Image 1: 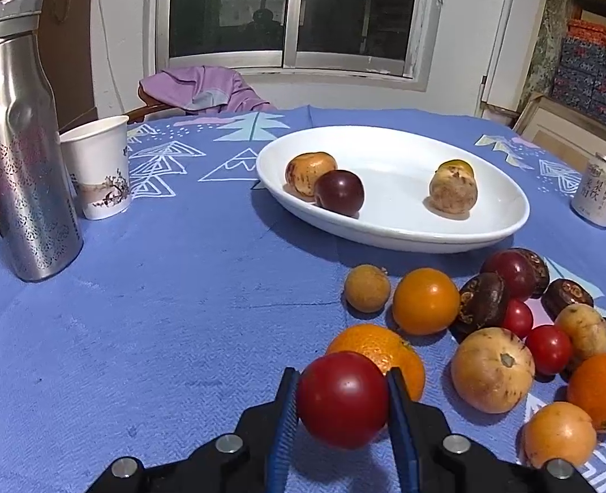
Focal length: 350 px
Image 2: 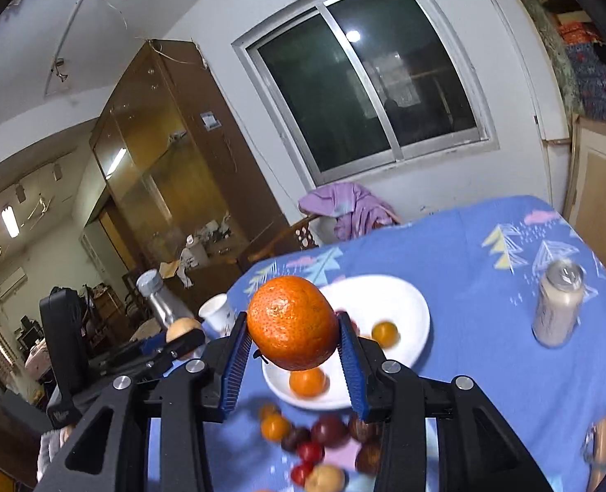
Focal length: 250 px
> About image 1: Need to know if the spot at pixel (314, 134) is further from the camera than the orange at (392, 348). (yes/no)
yes
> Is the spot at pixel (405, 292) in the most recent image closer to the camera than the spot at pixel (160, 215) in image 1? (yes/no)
no
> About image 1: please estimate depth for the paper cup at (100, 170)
around 26.7 cm
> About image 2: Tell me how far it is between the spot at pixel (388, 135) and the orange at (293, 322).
around 142.5 cm
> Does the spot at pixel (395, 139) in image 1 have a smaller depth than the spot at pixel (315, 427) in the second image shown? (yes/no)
no
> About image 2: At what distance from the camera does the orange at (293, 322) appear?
around 10.1 cm
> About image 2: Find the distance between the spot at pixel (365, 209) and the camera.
around 107.5 cm
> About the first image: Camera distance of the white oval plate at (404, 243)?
around 22.2 cm
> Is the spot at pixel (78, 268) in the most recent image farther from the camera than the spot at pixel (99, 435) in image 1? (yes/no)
yes
